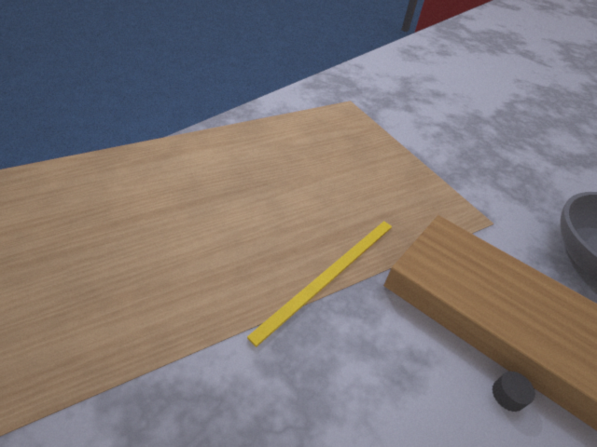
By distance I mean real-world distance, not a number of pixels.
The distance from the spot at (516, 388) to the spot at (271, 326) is 167 mm.
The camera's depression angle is 45°.
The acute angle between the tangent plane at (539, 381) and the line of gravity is 0°.
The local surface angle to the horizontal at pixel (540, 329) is 0°.
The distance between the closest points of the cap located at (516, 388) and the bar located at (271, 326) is 133 mm.
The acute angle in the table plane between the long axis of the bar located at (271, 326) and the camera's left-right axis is 47°.
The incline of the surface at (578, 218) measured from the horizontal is 52°.
